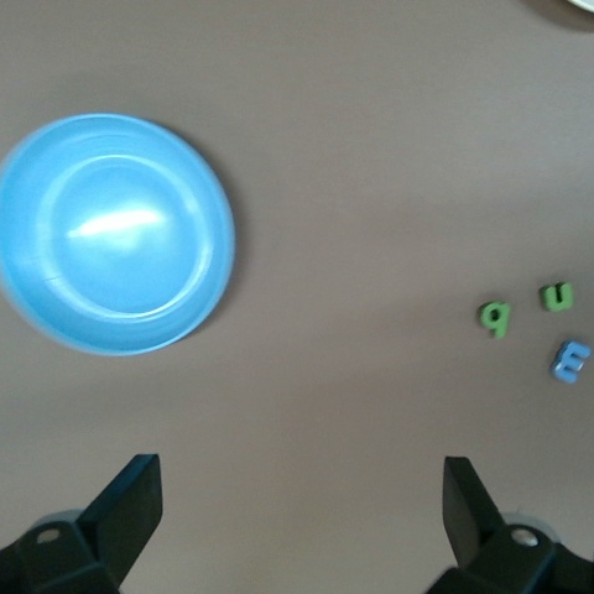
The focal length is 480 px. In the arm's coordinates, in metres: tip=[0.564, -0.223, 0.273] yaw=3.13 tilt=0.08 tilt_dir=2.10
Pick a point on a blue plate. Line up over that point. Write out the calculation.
Blue plate: pixel (113, 236)
Spot straight below the gripper: (307, 322)
Error right in the image ≈ -0.167 m
Error up in the image ≈ 0.082 m
Image right, in the arm's axes = (cos(yaw), sin(yaw)) = (cos(3.13), sin(3.13)) = (-1.000, 0.012)
Image up, in the arm's axes = (-sin(yaw), cos(yaw)) = (-0.012, -1.000)
Move = error right * image right + error up * image up = -0.167 * (-1.000, 0.012) + 0.082 * (-0.012, -1.000) = (0.166, -0.084) m
New position = tip + move = (0.564, -0.223) + (0.166, -0.084) = (0.730, -0.307) m
Distance to move = sqrt(0.166^2 + (-0.084)^2) = 0.186 m
Lined up already (within 0.02 m)? 0.186 >= 0.02, so no
